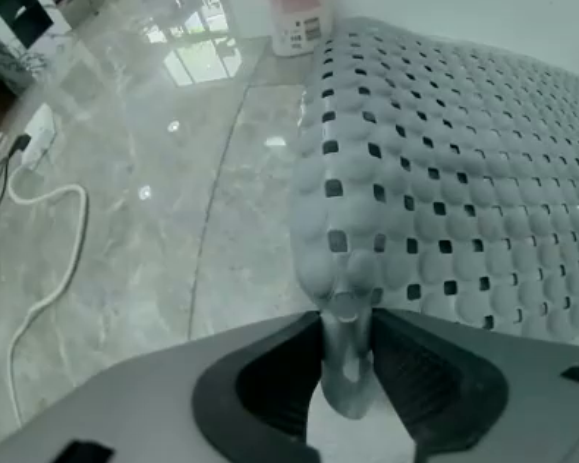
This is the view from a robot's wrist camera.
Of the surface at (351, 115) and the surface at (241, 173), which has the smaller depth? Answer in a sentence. The surface at (351, 115) is closest.
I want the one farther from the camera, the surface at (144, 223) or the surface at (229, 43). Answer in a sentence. That's the surface at (229, 43).
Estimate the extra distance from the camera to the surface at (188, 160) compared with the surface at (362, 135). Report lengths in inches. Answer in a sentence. The surface at (188, 160) is 3.1 inches farther back.
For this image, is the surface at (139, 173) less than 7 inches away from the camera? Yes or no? No
